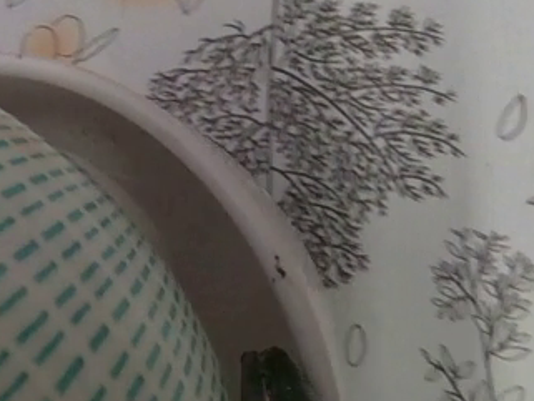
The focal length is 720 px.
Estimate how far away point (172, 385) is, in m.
0.067
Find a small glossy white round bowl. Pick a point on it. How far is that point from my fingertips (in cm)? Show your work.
Where the fingertips would meet: at (201, 385), depth ≈ 9.5 cm
Small glossy white round bowl: at (217, 227), depth ≈ 14.3 cm
Ahead = object depth − fingertip depth = 14.3 − 9.5 = 4.8 cm
Right of the fingertips ≈ 0.4 cm
Down from the fingertips ≈ -1.4 cm
Straight-line distance = √(ahead² + right² + down²) = √(4.8² + 0.4² + (-1.4)²) = 5.0 cm
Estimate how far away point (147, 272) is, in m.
0.076
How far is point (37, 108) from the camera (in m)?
0.164
